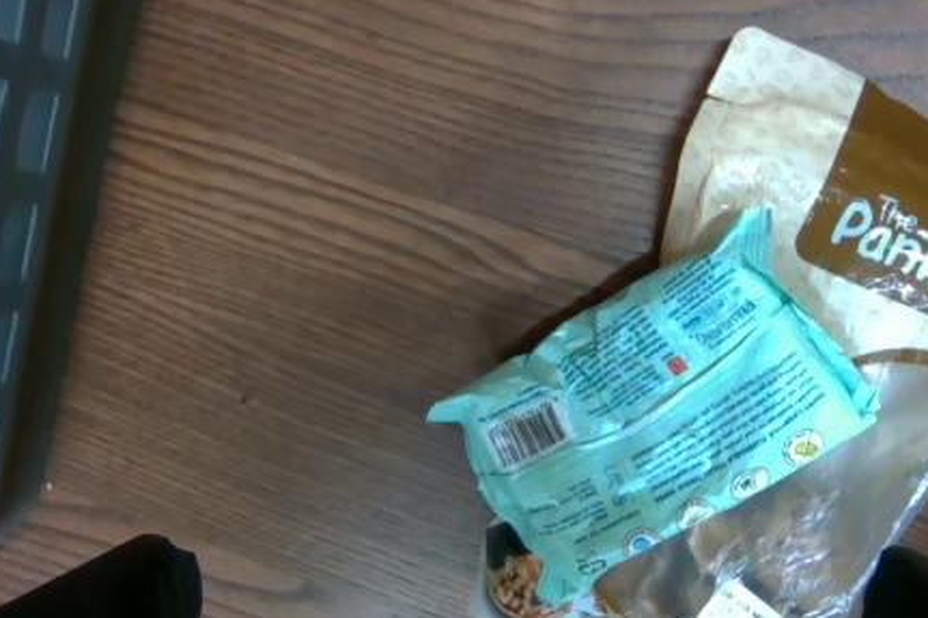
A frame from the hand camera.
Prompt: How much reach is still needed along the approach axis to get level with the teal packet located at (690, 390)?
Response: 114 mm.

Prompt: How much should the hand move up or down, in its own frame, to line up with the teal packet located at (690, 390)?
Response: Down 38 mm.

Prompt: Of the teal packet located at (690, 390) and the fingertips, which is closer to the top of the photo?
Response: The teal packet located at (690, 390).

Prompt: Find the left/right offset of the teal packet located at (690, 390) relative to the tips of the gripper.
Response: Right 52 mm.

